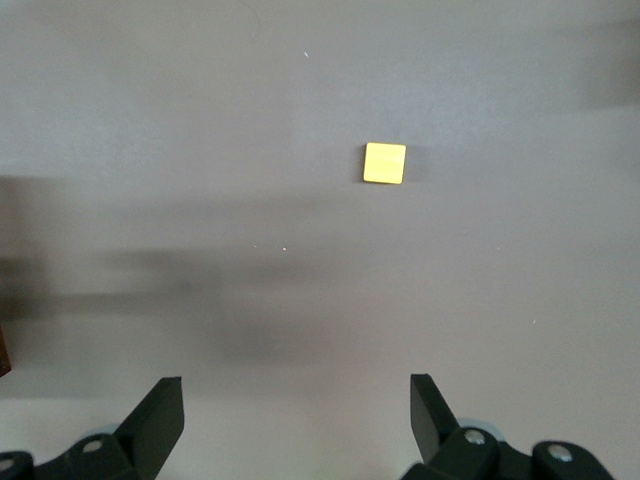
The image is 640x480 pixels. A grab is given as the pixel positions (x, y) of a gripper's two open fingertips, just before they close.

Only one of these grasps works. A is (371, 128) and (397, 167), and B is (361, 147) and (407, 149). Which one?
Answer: B

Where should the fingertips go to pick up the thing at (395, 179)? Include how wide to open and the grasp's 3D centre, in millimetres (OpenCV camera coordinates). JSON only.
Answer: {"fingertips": [[357, 160], [408, 165]], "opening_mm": 70, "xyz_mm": [83, -108, 530]}

